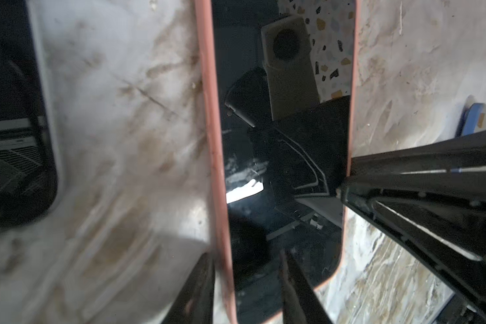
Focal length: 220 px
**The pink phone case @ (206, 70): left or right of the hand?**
left

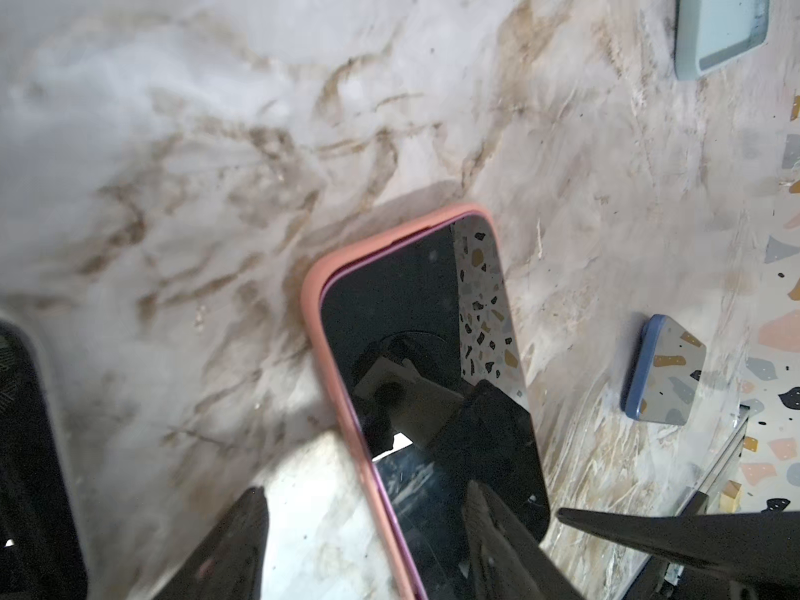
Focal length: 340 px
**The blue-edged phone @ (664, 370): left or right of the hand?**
right

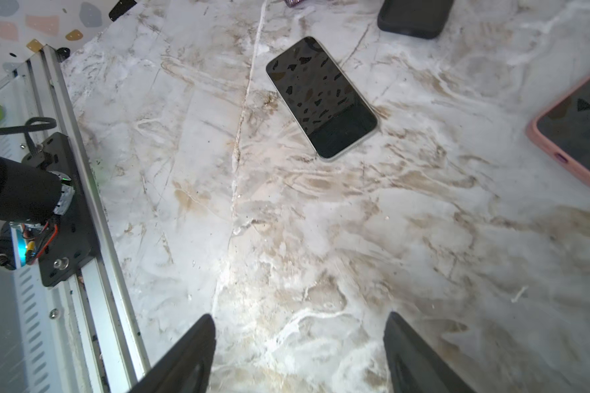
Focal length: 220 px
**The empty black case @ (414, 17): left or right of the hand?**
right

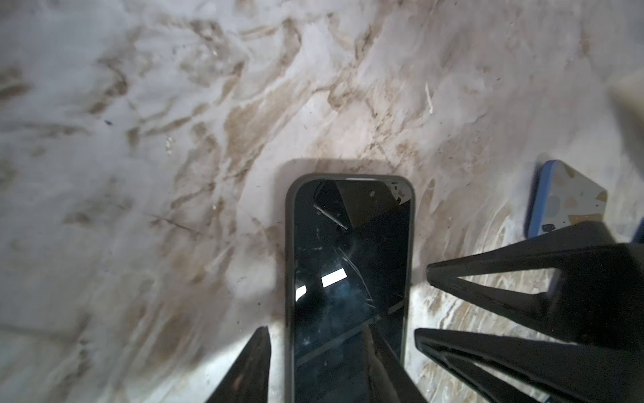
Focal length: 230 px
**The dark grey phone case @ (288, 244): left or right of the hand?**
left

